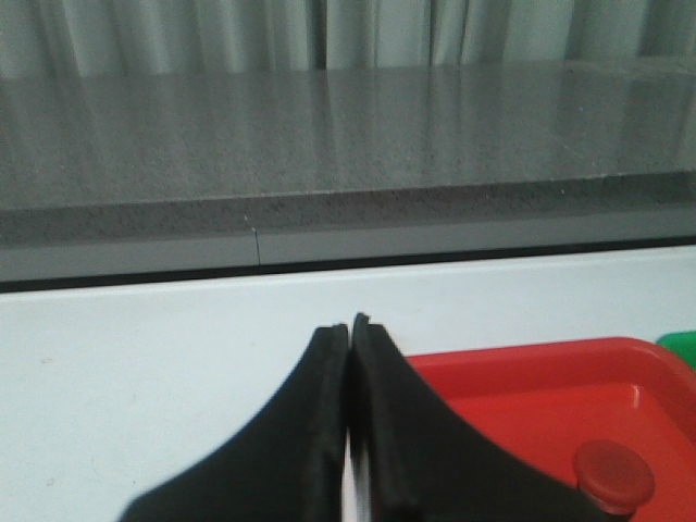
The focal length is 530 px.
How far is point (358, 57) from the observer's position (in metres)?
1.107

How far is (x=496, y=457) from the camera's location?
69mm

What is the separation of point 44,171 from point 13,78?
1.986 feet

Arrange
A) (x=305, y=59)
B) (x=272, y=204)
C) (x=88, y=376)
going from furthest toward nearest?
(x=305, y=59), (x=272, y=204), (x=88, y=376)

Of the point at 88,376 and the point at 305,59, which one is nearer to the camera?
the point at 88,376

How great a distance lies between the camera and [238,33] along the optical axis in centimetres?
104.7

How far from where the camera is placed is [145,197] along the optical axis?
55.3 centimetres

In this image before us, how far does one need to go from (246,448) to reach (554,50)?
1220 mm

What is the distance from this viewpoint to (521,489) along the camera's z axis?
0.062 m

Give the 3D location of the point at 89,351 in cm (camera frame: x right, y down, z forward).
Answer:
(-23.6, 10.5, 48.9)

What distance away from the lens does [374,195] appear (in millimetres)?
560

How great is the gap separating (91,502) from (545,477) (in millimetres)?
377

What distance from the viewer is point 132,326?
20.51 inches

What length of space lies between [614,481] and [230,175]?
468 mm

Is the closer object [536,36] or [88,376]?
[88,376]

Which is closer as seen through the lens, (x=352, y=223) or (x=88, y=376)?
(x=88, y=376)

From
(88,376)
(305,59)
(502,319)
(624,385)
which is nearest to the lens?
(624,385)

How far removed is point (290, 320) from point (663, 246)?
0.449 metres

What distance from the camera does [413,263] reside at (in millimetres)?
619

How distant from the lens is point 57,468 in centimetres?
37.9

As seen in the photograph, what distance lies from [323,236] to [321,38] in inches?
24.71

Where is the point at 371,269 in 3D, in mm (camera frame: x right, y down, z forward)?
(25, 37, 603)

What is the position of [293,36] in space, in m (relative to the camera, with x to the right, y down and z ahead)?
(-0.111, -0.398, 1.063)
